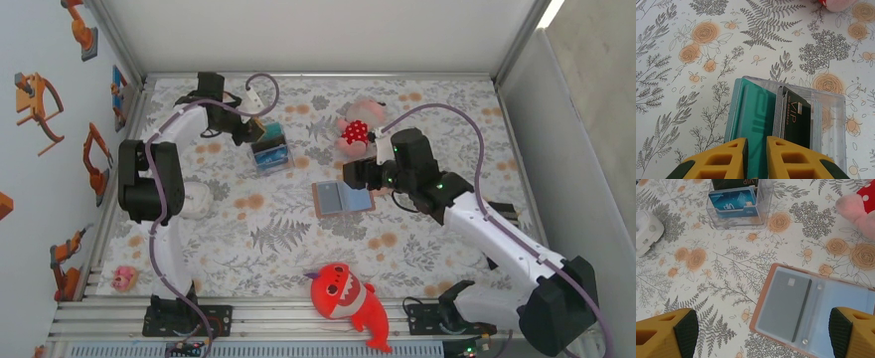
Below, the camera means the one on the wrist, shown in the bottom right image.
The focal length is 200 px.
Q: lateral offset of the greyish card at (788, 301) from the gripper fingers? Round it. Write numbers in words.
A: Four centimetres to the right.
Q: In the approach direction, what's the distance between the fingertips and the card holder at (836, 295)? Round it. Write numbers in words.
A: Thirteen centimetres.
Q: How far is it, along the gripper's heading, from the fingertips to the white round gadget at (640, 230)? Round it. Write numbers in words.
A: Thirty-one centimetres.
